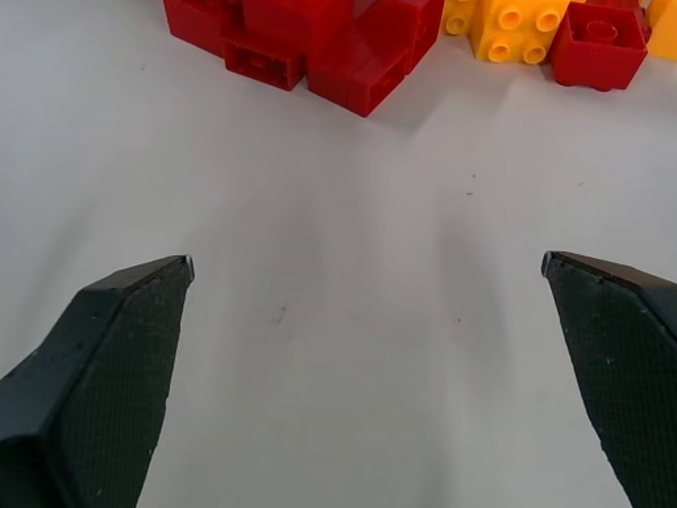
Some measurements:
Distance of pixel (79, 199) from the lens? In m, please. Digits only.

0.177

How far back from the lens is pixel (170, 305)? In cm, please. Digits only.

9.1

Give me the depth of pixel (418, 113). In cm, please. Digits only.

21.1

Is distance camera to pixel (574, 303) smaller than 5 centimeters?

Nope.

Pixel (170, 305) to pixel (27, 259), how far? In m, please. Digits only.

0.099

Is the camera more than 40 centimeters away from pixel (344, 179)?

Nope.

